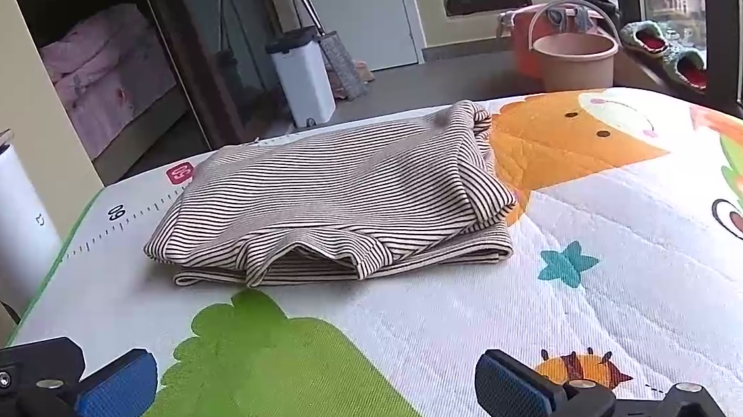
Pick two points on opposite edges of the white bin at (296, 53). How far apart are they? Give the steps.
True size ≈ 19.9 cm
Edges: (281, 85), (326, 71)
Size in pixels = √((326 − 281)² + (85 − 71)²) = 47 px
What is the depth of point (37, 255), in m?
0.558
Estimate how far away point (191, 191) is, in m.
0.468
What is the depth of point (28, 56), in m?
0.812
